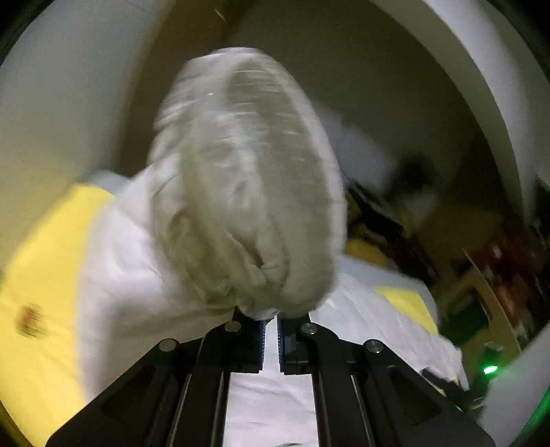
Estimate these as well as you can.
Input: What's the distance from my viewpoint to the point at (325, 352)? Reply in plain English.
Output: Approximately 0.06 meters.
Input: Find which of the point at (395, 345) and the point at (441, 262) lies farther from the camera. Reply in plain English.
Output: the point at (441, 262)
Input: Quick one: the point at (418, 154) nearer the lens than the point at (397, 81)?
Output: No
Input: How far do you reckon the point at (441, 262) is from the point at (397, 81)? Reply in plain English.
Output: I get 1.86 meters.
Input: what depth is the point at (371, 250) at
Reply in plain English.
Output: That's 1.75 meters.
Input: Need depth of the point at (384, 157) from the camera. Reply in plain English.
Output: Its depth is about 1.73 meters.
